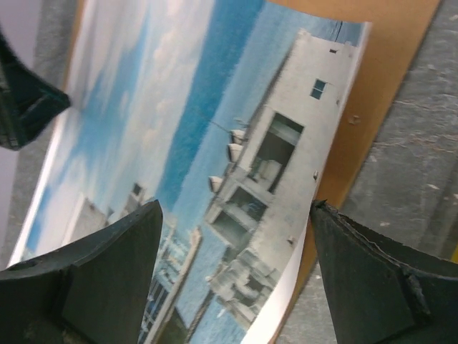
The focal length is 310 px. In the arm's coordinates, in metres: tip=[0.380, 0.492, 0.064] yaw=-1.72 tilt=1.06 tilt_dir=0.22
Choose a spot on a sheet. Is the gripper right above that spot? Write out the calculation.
Sheet: pixel (210, 82)
Where the gripper would land: (275, 205)
Gap right in the picture ≈ -0.047 m
Gap up in the picture ≈ 0.084 m
Picture right, in the arm's axes = (cos(yaw), sin(yaw)) = (cos(-1.72), sin(-1.72)) = (-0.149, -0.989)
Picture up, in the arm's axes = (-sin(yaw), cos(yaw)) = (0.989, -0.149)
Move = gap right × picture right + gap up × picture up = -0.047 × (-0.149, -0.989) + 0.084 × (0.989, -0.149) = (0.090, 0.034) m
Goal = tip + move = (0.380, 0.492) + (0.090, 0.034) = (0.470, 0.526) m
Length of the move = √(0.090² + 0.034²) = 0.096 m
Lined up (within 0.02 m)? 0.096 ≥ 0.02, so no
